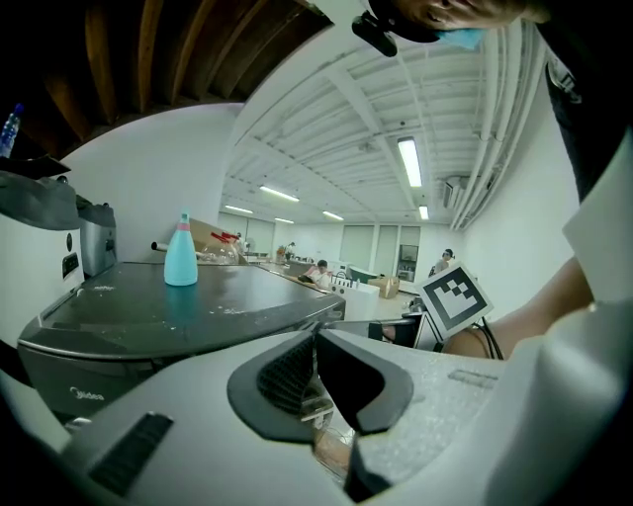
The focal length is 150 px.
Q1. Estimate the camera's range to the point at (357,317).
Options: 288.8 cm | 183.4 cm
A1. 288.8 cm

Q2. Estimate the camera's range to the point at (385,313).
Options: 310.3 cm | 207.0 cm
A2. 310.3 cm

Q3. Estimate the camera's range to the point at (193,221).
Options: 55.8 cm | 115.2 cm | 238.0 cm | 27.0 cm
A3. 115.2 cm

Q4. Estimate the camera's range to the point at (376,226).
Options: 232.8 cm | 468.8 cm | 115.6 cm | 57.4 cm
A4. 468.8 cm

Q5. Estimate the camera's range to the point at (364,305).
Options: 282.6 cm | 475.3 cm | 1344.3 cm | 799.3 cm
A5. 282.6 cm

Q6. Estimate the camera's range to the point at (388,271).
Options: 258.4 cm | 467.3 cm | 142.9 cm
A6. 467.3 cm

